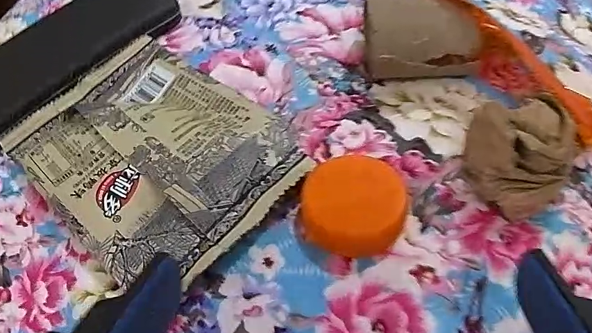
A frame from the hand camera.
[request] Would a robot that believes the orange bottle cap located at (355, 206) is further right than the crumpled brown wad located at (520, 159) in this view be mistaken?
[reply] yes
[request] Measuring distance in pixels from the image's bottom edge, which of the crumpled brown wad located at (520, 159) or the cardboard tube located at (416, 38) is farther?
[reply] the cardboard tube
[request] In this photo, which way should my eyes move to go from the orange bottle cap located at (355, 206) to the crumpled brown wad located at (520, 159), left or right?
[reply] right
